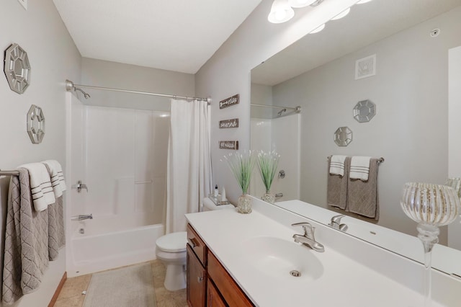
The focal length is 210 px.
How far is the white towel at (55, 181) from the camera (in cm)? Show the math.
Endpoints: (49, 159), (61, 196)
Actual size ≈ 25.6 cm
Apparent size = sqrt((61 - 49)^2 + (196 - 159)^2) = 39 px
Distance from the camera = focal length * actual size / apparent size = 210 * 25.6 / 39 = 137.8 cm
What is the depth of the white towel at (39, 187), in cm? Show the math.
Endpoints: (30, 163), (46, 208)
Actual size ≈ 27.0 cm
Apparent size = sqrt((46 - 30)^2 + (208 - 163)^2) = 48 px
Distance from the camera = focal length * actual size / apparent size = 210 * 27.0 / 48 = 118.1 cm
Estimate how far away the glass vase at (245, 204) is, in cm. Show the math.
Endpoints: (244, 194), (244, 214)
Actual size ≈ 15.9 cm
Apparent size = 214 - 194 = 20 px
Distance from the camera = focal length * actual size / apparent size = 210 * 15.9 / 20 = 166.9 cm
